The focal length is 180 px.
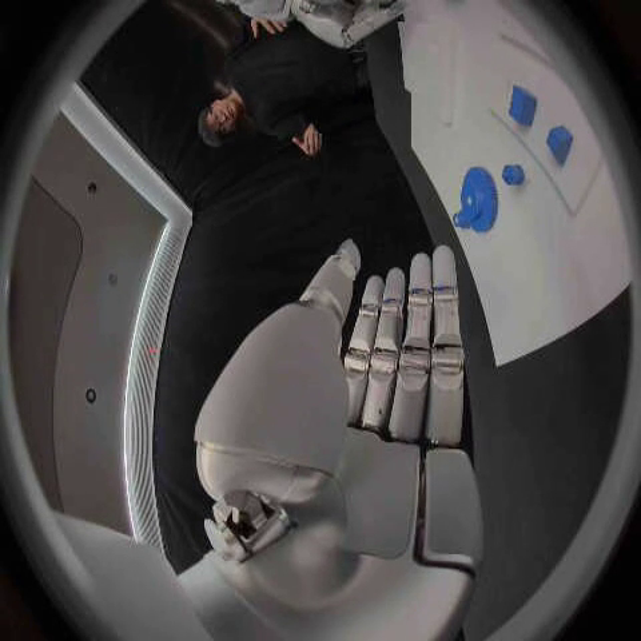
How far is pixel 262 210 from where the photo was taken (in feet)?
3.312

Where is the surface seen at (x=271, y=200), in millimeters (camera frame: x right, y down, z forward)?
(-317, -599, 1003)

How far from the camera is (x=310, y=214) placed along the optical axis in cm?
87.0

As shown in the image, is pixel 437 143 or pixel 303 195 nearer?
pixel 437 143

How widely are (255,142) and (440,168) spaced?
4.526ft

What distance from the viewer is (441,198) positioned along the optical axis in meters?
0.237

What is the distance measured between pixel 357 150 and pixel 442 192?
91.6 centimetres

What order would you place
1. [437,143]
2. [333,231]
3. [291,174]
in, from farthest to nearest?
1. [291,174]
2. [333,231]
3. [437,143]

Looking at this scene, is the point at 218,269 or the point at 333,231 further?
the point at 218,269

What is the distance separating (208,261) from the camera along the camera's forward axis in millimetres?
1087

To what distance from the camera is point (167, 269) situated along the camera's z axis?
1161 millimetres

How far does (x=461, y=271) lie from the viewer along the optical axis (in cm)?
24.3

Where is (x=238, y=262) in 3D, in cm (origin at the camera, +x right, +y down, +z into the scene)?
(-49.4, -27.6, 96.9)

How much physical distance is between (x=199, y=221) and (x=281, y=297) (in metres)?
1.214

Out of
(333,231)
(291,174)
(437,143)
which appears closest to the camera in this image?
(437,143)

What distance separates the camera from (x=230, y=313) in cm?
90.0

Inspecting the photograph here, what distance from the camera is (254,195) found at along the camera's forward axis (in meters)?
1.082

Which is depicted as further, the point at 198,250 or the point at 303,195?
the point at 198,250

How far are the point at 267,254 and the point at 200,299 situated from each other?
54.7 centimetres

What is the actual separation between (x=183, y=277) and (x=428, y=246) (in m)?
1.630

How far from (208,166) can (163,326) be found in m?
1.115

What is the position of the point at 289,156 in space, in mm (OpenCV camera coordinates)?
(-239, -931, 1066)

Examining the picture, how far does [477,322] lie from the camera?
8.54 inches
